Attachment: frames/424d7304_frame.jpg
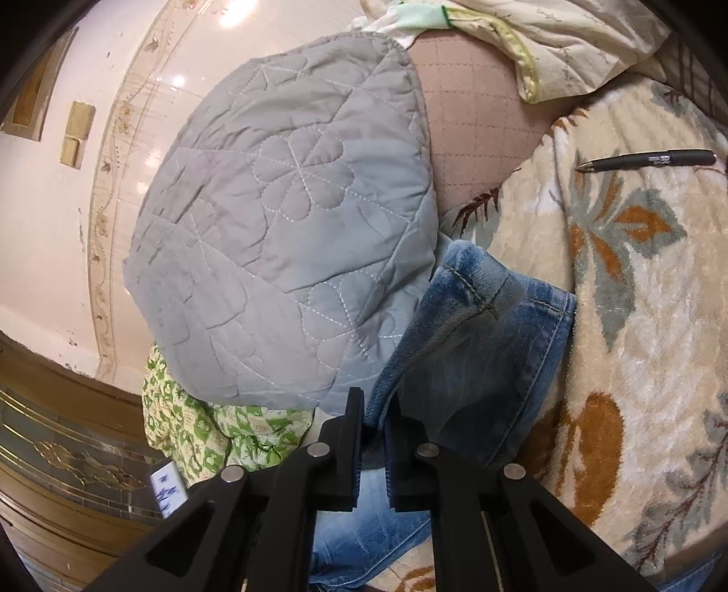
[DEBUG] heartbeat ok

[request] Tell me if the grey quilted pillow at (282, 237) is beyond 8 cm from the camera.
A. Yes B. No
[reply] A. Yes
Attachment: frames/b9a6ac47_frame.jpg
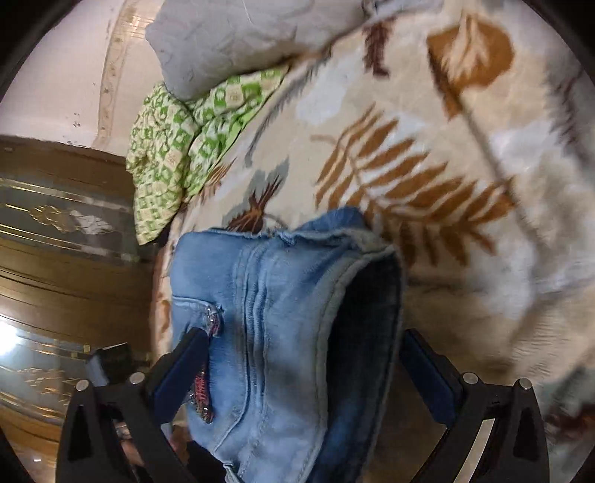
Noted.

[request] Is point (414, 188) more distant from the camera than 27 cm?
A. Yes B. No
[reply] B. No
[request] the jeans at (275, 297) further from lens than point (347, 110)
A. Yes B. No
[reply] B. No
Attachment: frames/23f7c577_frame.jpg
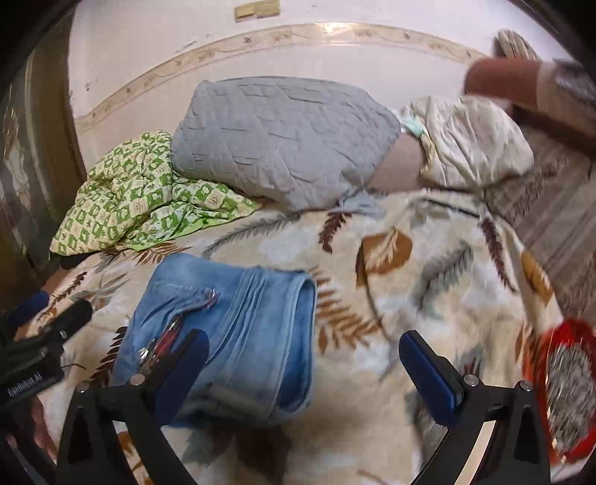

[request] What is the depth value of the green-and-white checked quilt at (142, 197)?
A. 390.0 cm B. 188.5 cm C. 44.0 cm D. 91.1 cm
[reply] C. 44.0 cm
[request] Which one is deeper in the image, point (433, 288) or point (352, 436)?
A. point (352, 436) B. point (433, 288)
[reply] B. point (433, 288)
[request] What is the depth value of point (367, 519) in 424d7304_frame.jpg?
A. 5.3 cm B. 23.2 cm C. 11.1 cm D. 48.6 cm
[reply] B. 23.2 cm
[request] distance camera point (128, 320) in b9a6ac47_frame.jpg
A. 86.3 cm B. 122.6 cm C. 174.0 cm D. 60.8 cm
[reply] A. 86.3 cm
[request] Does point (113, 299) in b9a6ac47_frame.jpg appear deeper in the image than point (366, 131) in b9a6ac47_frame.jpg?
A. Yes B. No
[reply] A. Yes
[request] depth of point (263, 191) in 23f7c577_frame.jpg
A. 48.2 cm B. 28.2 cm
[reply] A. 48.2 cm
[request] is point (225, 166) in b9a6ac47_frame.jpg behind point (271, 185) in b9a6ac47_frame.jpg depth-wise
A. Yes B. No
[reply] A. Yes
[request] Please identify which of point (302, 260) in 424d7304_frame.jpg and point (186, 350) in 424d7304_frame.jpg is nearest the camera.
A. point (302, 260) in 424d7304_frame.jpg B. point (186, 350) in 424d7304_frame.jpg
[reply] A. point (302, 260) in 424d7304_frame.jpg
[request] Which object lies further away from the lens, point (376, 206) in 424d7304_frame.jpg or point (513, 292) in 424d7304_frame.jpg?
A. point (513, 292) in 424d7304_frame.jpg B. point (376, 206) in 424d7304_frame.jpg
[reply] B. point (376, 206) in 424d7304_frame.jpg
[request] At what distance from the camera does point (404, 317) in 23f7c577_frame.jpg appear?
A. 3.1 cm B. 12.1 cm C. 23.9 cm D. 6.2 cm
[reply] C. 23.9 cm
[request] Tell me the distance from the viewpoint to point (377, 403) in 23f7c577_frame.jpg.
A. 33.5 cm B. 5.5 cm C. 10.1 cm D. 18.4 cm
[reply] D. 18.4 cm
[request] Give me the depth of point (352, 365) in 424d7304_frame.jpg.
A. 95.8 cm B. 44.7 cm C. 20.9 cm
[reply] C. 20.9 cm
